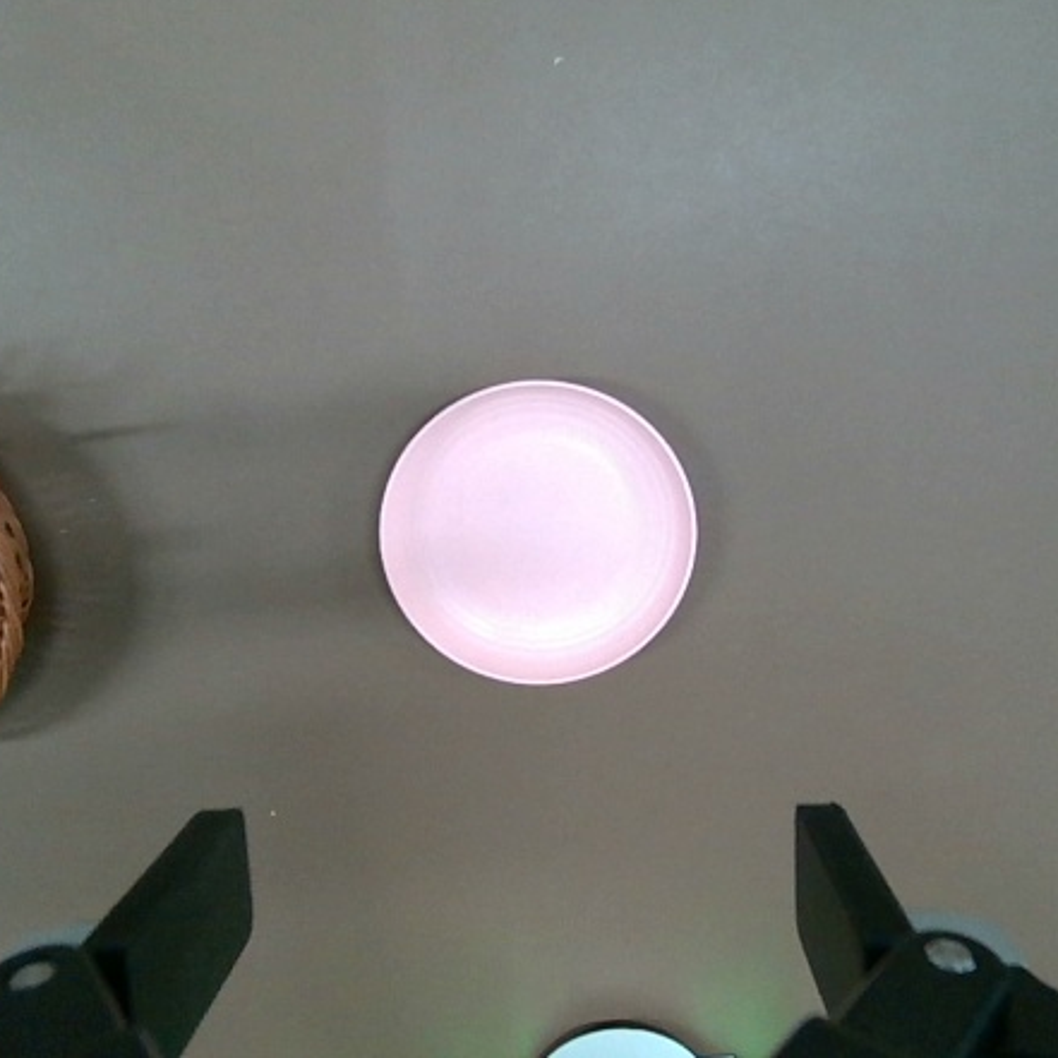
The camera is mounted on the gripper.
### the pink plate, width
197 mm wide.

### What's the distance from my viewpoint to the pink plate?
It's about 592 mm away.

